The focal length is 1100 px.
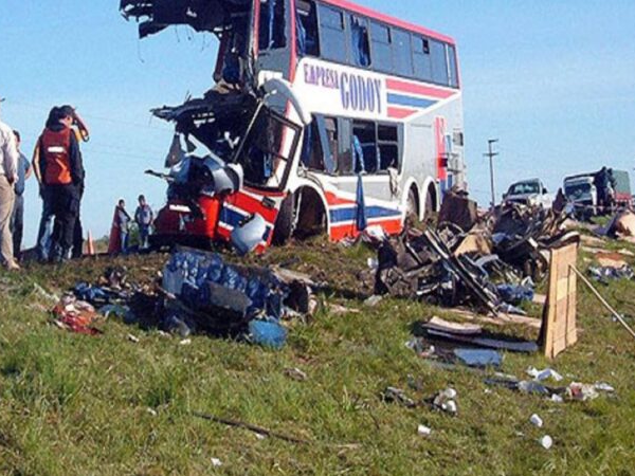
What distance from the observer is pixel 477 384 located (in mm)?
8981

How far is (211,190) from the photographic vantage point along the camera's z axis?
45.3ft

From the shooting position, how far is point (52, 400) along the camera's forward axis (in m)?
6.24

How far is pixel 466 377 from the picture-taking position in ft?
30.0

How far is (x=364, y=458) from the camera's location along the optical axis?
6823 mm

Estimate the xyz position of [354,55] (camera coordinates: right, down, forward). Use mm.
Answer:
(636, -3184, 19269)

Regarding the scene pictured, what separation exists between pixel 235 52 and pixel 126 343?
928cm

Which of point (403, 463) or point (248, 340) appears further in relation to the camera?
point (248, 340)

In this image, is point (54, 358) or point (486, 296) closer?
point (54, 358)

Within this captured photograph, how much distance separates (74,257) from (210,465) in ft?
22.8

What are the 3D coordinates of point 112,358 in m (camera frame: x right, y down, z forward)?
(-1.39, 0.81, 7.43)

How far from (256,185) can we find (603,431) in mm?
7574

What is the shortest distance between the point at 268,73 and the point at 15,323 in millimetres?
8883

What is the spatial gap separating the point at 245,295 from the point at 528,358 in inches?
113

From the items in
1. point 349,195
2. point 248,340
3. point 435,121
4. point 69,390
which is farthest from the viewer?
point 435,121

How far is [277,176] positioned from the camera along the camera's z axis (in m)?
15.4

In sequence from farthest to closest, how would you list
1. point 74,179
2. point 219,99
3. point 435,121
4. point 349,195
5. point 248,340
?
point 435,121 > point 349,195 > point 219,99 > point 74,179 > point 248,340

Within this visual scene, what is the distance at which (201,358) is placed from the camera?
808 centimetres

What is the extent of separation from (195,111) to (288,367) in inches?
332

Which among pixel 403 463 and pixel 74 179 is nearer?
pixel 403 463

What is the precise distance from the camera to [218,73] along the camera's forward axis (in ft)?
55.9

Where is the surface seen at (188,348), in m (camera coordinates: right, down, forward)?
(-0.98, 0.84, 8.34)

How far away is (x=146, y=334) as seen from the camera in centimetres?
864
